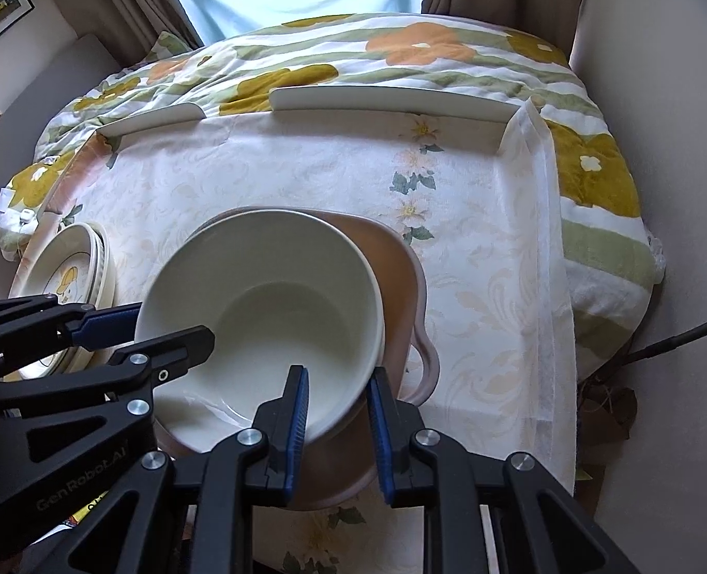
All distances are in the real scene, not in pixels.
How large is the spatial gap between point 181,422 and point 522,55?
107.9cm

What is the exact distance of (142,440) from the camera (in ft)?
0.243

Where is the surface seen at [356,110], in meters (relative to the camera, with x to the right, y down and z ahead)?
(0.006, -0.187, 0.301)

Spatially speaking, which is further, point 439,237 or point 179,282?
point 439,237

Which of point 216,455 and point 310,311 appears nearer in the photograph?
point 216,455

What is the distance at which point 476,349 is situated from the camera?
192 millimetres

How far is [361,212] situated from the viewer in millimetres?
250

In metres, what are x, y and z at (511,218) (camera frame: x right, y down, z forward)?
(0.124, -0.053, 0.223)

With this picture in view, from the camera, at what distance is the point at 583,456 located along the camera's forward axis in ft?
1.943

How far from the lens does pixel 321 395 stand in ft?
0.471

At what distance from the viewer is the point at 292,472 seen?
68 mm

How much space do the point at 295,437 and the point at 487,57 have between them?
95.9cm

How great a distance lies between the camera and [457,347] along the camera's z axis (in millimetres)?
195

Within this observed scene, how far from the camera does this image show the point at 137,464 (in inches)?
2.24

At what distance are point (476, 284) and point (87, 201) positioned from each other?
0.517 meters

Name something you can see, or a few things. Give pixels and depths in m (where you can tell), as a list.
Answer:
- brown dish (402, 275): 0.144 m
- black cable (688, 335)
- flowered blanket (386, 53): 0.688 m

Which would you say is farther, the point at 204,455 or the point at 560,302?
the point at 560,302

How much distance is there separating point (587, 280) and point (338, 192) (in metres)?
0.392
